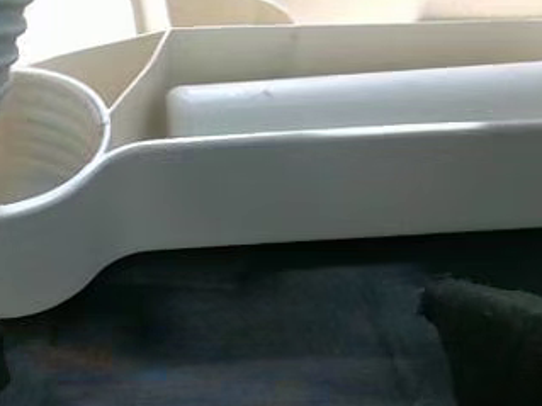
The camera's distance to the spot at pixel (x=77, y=2) comes out to 278mm.
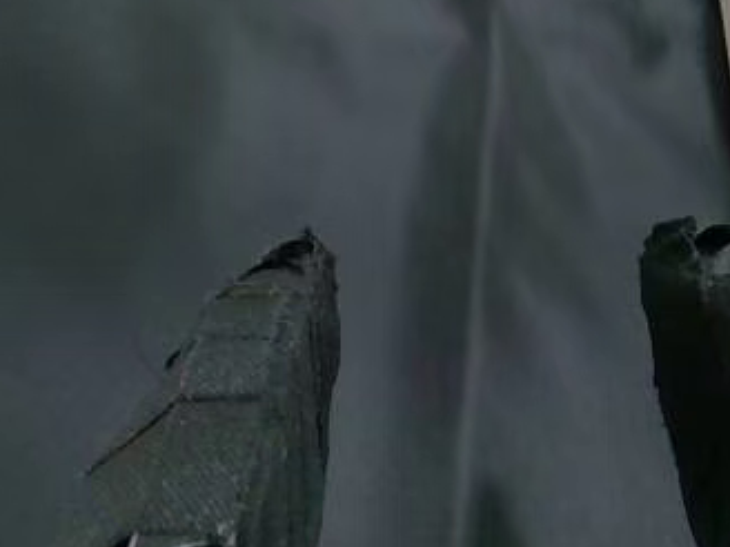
The camera's distance to the spot at pixel (x=107, y=303) comes out to 189mm.
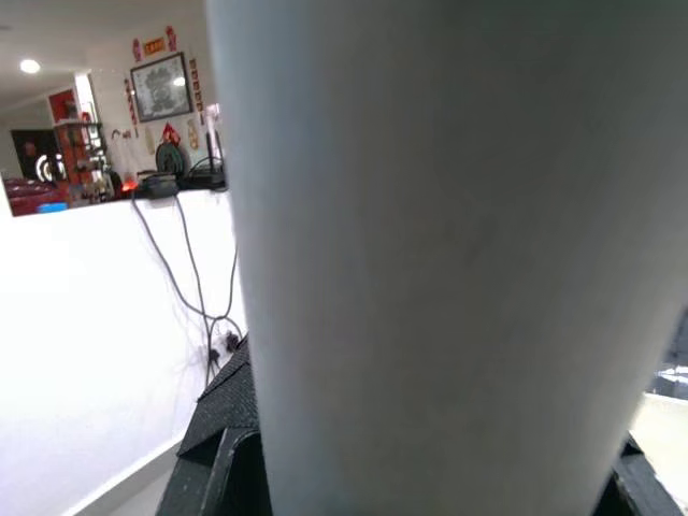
The camera's distance to the spot at pixel (x=562, y=457) comes out to 51mm.
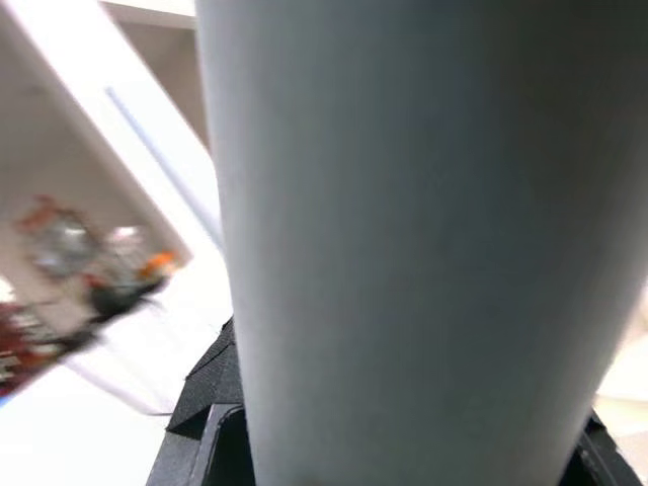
The camera's distance to the tube at (x=404, y=232) comes out to 44mm.
